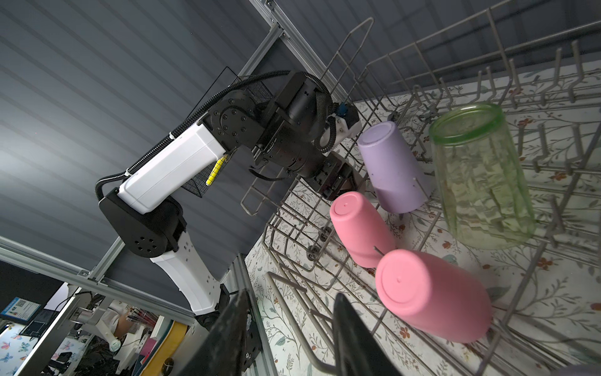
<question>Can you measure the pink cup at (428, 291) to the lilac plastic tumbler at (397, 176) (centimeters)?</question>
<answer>My estimate is 17.0 cm.</answer>
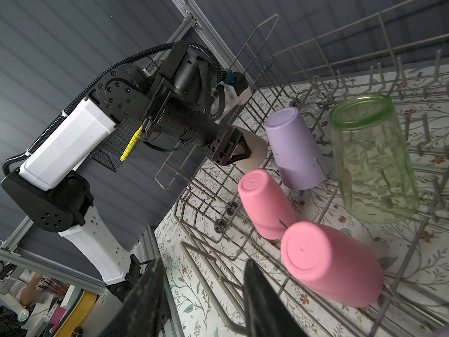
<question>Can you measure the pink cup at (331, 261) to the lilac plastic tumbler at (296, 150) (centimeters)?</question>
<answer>My estimate is 17.1 cm.</answer>
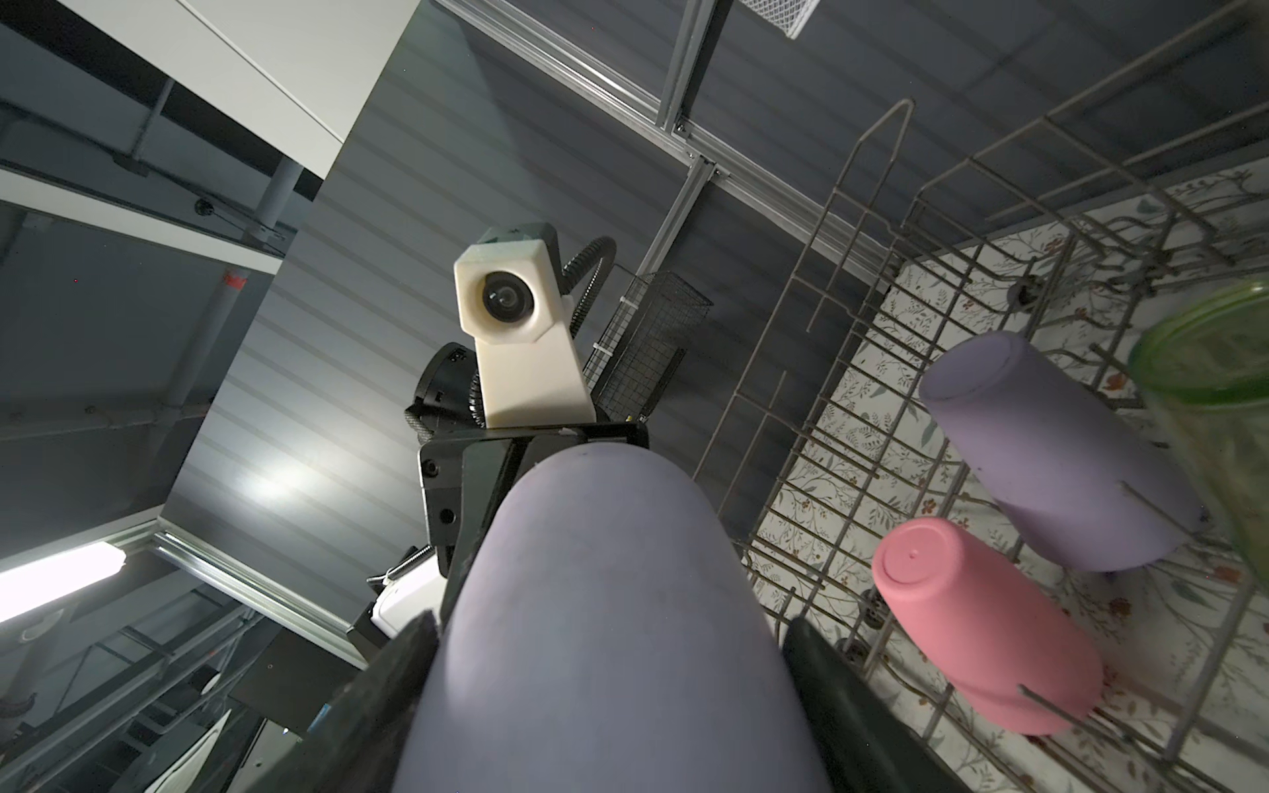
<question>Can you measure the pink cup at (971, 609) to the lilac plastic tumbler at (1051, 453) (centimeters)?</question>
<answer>My estimate is 9.1 cm.</answer>
